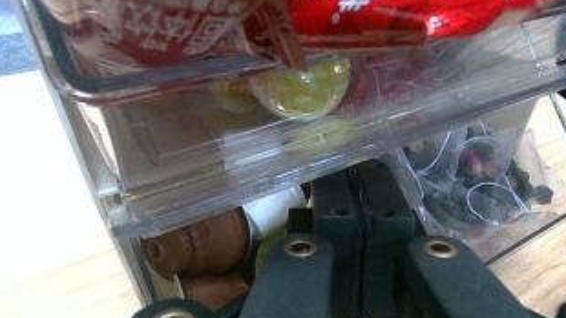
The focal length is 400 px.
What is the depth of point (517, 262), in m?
0.304
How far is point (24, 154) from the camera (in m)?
0.286
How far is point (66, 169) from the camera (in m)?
0.285
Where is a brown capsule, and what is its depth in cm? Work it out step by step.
Location: (201, 249)
Opposite edges: (154, 266), (249, 235)
Span in the image = sqrt((249 - 154)^2 + (266 - 235)^2) = 100 px
Real span: about 4.3 cm
Depth = focal length * real span / span in the image = 400 * 4.3 / 100 = 17.2 cm
